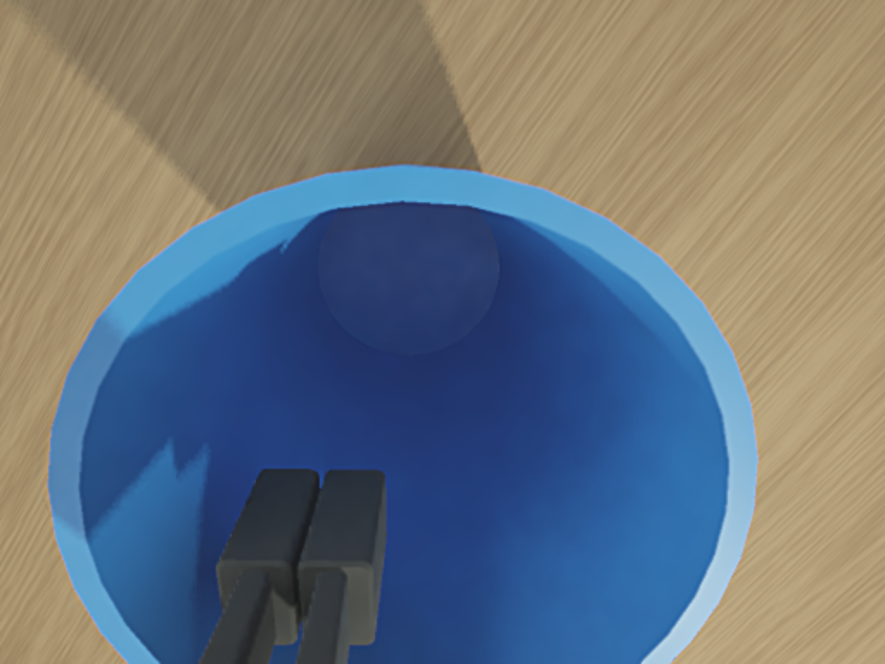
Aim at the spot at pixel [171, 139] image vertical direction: up
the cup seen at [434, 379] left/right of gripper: right
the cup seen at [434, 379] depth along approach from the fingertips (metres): 0.07
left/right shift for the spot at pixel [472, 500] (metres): right by 0.02
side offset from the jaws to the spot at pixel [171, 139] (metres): left by 0.05
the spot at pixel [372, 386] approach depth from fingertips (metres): 0.06
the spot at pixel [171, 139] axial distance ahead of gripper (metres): 0.08
